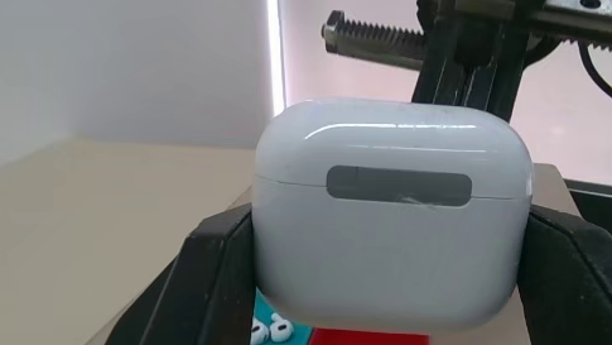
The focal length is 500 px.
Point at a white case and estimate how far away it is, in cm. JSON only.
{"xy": [390, 210], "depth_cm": 8.8}
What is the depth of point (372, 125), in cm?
8.6
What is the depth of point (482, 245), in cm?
8.8
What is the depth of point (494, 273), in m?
0.089
